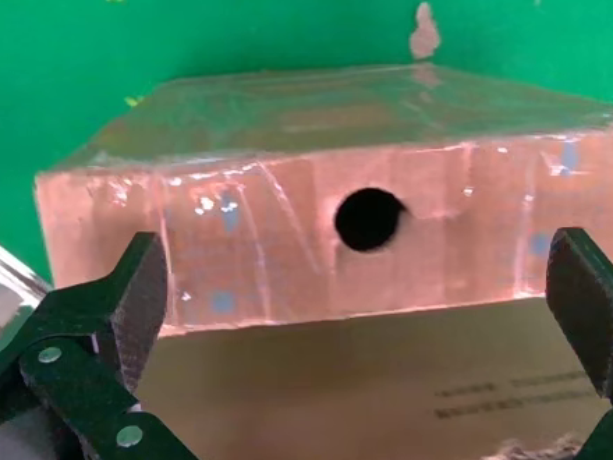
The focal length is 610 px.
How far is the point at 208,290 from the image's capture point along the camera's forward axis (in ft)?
0.532

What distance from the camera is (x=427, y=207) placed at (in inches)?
6.30

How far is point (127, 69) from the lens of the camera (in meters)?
0.378

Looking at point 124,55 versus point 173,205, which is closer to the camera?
point 173,205

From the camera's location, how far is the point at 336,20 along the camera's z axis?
0.374 meters

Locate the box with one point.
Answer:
(353, 227)

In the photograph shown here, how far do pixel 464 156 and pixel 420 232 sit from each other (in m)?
0.023

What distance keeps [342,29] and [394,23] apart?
0.034 meters

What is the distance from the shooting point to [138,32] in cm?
37.1

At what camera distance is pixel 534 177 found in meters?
0.160

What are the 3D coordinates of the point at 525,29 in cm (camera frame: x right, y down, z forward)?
(14.0, -12.8, 38.0)

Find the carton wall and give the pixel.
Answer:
(353, 407)

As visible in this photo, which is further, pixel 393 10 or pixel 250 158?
pixel 393 10

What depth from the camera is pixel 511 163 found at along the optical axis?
0.158 meters

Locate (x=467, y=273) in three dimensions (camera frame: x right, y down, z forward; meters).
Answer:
(0.044, 0.012, 0.166)

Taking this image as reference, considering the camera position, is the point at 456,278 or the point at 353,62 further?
the point at 353,62

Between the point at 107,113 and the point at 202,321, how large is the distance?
26.2 centimetres

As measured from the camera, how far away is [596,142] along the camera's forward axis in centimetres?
15.8

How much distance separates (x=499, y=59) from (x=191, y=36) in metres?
0.196
